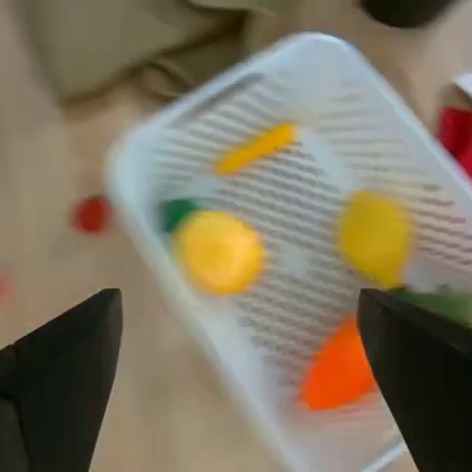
Q1. Left or right: in which direction does the yellow pepper need to move to be horizontally centred, with the camera kept still?
A1. left

Q2. To bring the yellow pepper to the carrot, is the motion to the right or to the left in the image?
A2. left

Q3. The yellow pepper is where the yellow lemon has to end up. Which way does it move, left or right?
A3. right

Q4. which way does the yellow lemon move in the image to get to the carrot, up or down?
A4. up

